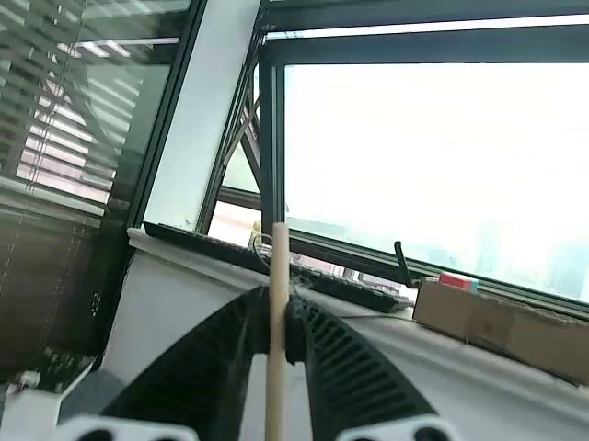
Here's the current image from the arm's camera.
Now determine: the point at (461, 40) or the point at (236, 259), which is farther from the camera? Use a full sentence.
Comparing the point at (236, 259) and the point at (461, 40), the more distant object is the point at (461, 40).
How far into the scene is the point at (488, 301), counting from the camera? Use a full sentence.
The camera's distance to the point at (488, 301) comes out to 16.7in.
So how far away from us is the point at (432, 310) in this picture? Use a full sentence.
The distance between the lens and the point at (432, 310) is 17.9in.
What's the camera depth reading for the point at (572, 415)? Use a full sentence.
The depth of the point at (572, 415) is 15.0in.
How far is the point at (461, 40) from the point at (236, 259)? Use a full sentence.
The Euclidean distance from the point at (461, 40) to the point at (236, 259) measures 19.8in.
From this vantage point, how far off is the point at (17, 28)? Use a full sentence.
In this image, the depth of the point at (17, 28) is roughly 20.1in.
